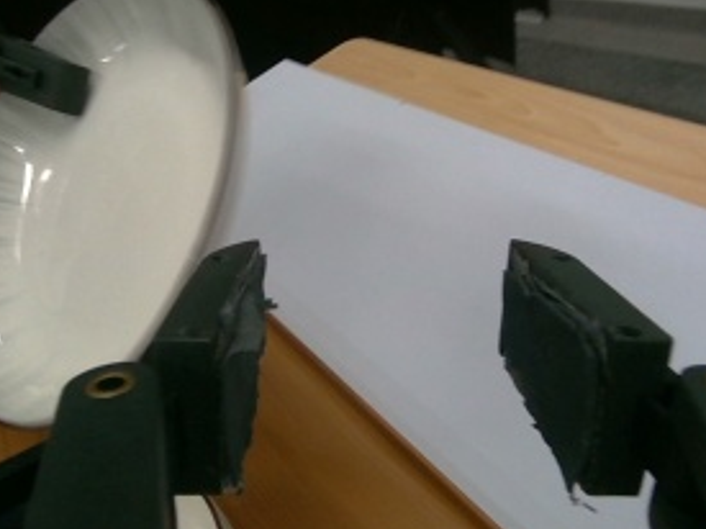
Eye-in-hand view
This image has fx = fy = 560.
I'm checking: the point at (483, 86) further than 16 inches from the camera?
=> yes
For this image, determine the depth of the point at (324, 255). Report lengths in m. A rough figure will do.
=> That's 0.40 meters.
